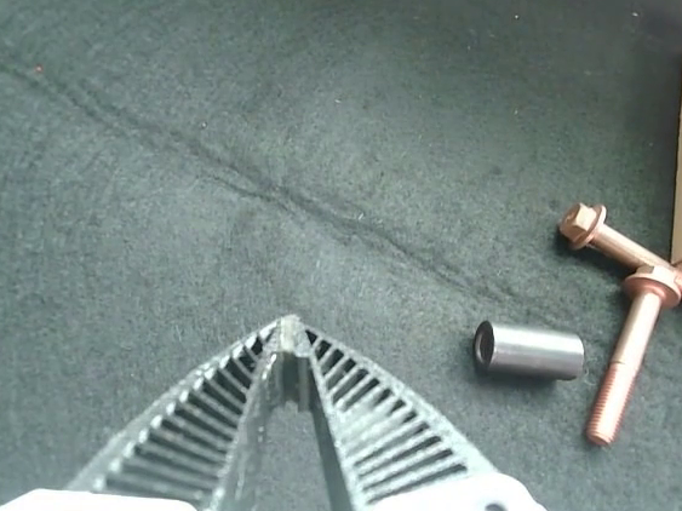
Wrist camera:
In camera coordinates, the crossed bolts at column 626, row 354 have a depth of 19.4cm.
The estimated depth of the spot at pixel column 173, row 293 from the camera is 18.5cm.
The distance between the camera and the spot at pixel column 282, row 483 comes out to 16.3cm.
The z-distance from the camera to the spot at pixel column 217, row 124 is 22.1cm.
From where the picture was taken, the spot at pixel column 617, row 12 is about 30.8cm away.
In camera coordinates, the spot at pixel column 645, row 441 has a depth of 19.0cm.
